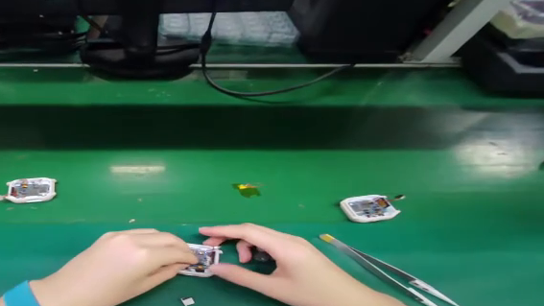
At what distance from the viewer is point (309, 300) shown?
21.6 cm

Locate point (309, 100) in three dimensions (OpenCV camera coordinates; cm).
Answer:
(4.5, -9.7, 56.5)

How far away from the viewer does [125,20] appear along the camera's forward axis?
495mm

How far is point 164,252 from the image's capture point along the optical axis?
18.4 cm

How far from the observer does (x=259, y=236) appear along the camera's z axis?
0.777 feet

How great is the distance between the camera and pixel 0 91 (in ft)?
1.60

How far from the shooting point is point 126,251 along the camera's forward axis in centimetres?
16.3

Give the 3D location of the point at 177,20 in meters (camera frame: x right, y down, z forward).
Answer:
(-0.170, -0.301, 0.608)

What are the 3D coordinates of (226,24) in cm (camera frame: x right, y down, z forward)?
(-9.0, -28.5, 63.7)

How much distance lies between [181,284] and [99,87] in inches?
20.51

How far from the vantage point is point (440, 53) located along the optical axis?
2.262 ft

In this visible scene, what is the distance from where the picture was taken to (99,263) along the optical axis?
0.512ft

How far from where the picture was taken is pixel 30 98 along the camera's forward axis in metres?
0.51
